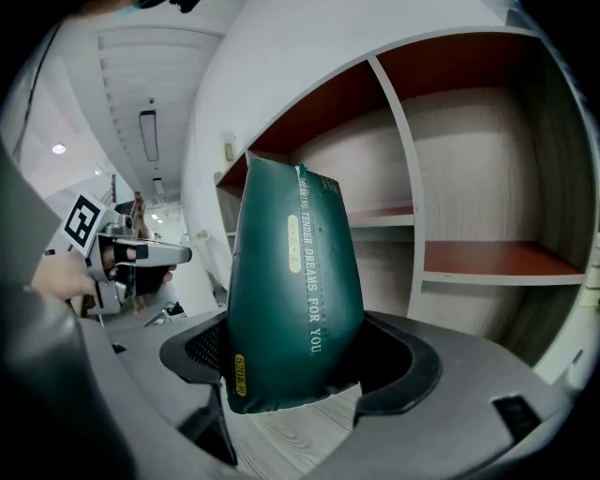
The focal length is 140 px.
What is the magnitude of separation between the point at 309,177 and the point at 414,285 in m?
0.171

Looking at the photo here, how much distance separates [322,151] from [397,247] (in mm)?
280

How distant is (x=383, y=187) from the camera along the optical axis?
246 mm

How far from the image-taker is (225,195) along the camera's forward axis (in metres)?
0.546

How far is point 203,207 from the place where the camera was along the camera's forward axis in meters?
1.321

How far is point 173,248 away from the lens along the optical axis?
0.160 m

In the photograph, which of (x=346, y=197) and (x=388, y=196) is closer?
(x=388, y=196)

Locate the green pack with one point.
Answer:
(291, 281)

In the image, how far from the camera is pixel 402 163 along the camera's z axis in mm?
208

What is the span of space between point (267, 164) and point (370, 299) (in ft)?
1.227

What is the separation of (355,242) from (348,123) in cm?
27.0

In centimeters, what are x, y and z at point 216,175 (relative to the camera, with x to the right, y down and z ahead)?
(-35.0, -26.6, 51.4)

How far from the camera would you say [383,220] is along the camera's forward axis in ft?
0.491

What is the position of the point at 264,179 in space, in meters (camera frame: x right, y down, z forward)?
(-0.025, -0.043, 0.095)

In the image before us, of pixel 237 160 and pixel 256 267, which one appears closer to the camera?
pixel 256 267

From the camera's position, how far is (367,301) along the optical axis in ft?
1.096

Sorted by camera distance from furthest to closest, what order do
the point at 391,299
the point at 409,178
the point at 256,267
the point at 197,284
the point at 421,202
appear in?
the point at 197,284 → the point at 391,299 → the point at 409,178 → the point at 421,202 → the point at 256,267

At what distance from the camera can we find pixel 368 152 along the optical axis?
0.244 meters
